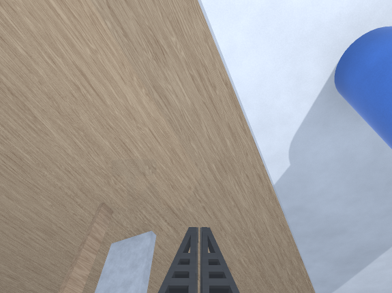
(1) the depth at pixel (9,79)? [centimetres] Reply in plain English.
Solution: From the lens, pixel (9,79) is about 94.5cm away.
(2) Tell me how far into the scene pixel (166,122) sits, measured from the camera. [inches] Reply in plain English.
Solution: The distance from the camera to pixel (166,122) is 41.5in.
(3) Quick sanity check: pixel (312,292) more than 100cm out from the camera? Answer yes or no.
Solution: yes
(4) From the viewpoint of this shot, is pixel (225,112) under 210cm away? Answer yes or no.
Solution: yes
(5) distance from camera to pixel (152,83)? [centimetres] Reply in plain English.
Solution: The camera sees pixel (152,83) at a depth of 95.0cm.
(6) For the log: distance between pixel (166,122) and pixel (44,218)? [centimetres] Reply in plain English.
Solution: The direct distance between pixel (166,122) and pixel (44,218) works out to 110.3cm.
